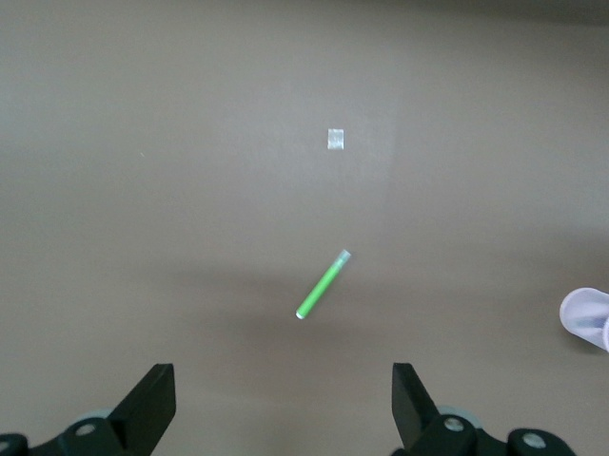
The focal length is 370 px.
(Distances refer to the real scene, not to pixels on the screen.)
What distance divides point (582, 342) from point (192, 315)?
2.107 ft

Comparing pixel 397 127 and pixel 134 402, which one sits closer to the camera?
pixel 134 402

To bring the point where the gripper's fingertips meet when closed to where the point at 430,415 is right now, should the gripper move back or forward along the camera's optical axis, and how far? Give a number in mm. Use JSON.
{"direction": "back", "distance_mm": 51}

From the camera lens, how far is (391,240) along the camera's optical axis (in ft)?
1.920

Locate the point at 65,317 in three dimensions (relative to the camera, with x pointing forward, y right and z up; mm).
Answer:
(598, -396, -140)

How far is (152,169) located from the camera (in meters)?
0.573

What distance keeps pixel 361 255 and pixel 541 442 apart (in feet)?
1.626

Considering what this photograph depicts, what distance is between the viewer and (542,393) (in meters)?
0.612

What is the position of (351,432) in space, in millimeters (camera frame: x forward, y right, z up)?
(619, 74, -339)

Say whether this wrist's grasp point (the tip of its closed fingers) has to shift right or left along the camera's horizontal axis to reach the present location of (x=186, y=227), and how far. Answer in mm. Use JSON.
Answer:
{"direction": "left", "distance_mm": 182}

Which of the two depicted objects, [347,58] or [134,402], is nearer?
[134,402]

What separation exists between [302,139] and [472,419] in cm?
54.3

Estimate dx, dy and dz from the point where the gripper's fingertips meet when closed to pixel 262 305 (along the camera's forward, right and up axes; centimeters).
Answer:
(43.2, -6.3, -5.6)

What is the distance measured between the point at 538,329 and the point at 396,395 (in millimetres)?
580

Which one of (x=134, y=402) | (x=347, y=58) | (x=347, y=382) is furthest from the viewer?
(x=347, y=382)

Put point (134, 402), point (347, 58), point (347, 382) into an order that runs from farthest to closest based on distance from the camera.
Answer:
point (347, 382) → point (347, 58) → point (134, 402)

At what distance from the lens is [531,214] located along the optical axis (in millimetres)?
581

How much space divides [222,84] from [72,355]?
504mm

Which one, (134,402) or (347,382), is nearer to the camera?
(134,402)

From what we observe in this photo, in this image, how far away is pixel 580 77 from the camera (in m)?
0.558

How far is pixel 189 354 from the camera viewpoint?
60.4cm

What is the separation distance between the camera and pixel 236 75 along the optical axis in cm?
55.8

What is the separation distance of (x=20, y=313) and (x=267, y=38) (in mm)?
592

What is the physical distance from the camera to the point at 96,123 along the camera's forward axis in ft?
1.854

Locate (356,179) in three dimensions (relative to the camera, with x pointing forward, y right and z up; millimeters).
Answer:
(575, 76, 83)

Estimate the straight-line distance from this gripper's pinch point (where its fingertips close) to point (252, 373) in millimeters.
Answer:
483

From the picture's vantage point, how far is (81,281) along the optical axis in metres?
0.591
